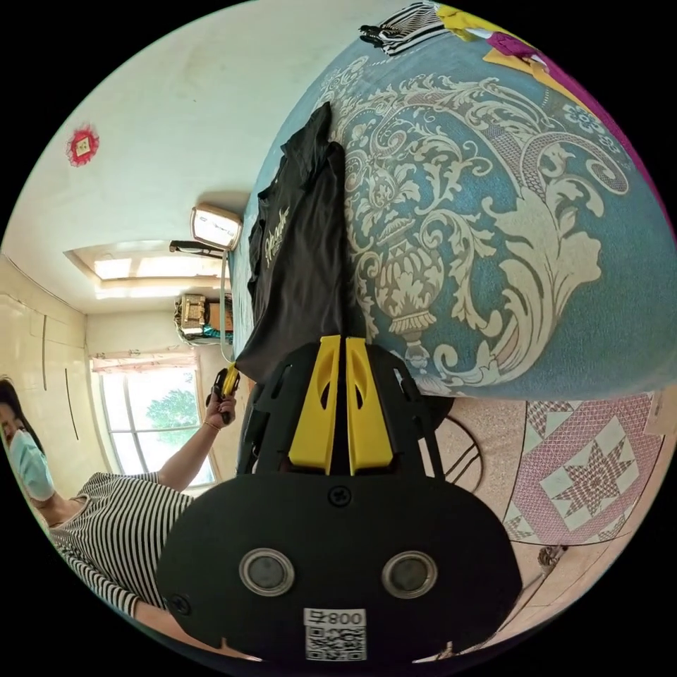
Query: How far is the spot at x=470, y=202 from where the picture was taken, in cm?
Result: Estimated at 9.6 centimetres.
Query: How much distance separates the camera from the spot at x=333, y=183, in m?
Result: The depth is 0.226 metres.
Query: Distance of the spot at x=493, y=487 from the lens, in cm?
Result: 43.8 centimetres or so.
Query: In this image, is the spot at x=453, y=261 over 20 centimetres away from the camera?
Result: nope
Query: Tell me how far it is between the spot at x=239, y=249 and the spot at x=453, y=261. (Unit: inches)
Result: About 51.7 inches.
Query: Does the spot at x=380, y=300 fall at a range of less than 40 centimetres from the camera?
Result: yep
